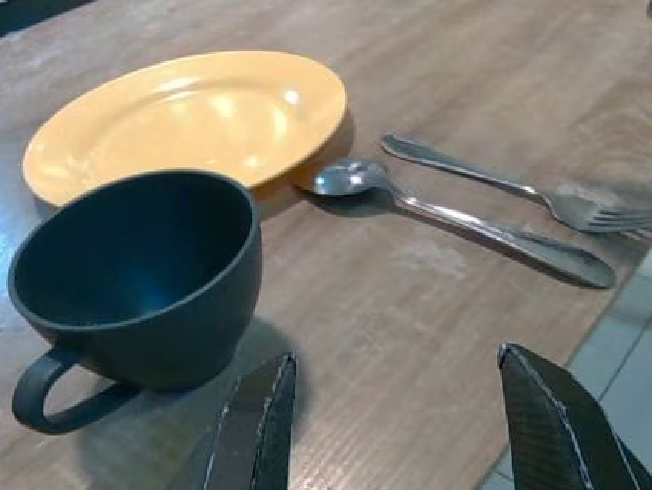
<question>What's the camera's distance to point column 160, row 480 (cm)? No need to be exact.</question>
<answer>23</answer>
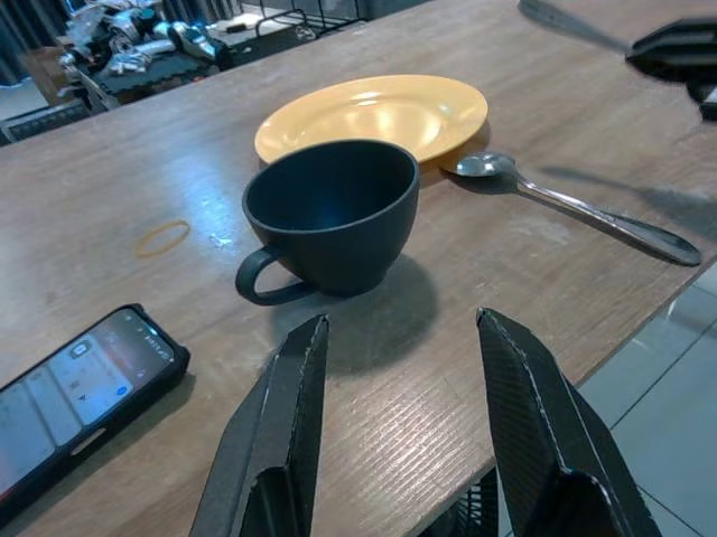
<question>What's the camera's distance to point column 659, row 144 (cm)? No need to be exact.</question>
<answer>34</answer>
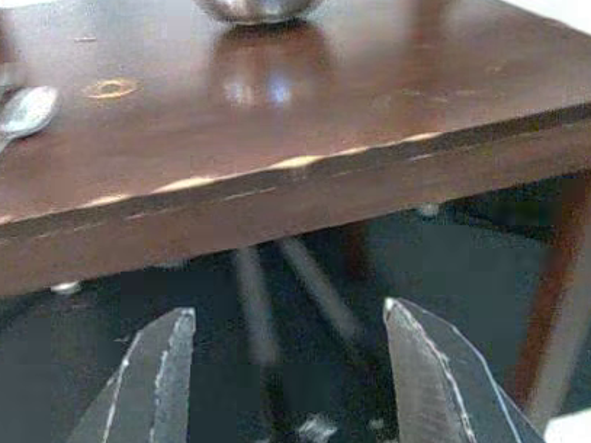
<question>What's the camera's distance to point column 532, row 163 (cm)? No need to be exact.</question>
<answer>44</answer>
